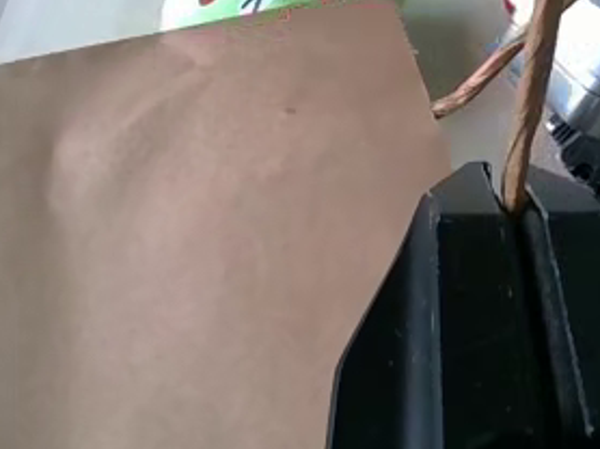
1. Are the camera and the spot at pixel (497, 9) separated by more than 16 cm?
Yes.
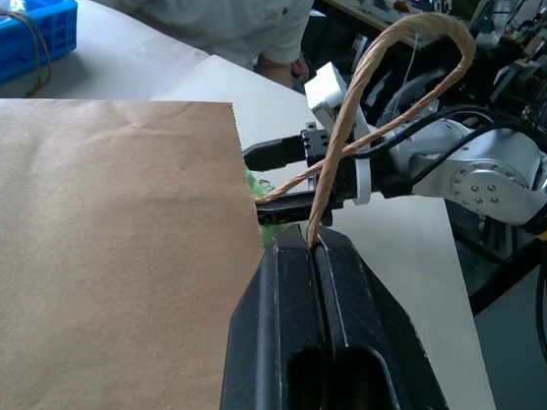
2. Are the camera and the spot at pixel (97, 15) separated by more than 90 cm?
No.
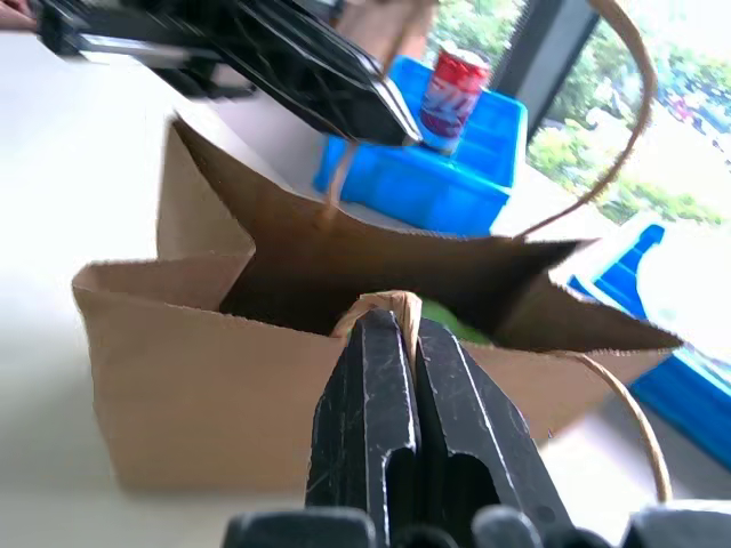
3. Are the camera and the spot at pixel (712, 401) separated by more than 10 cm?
Yes.
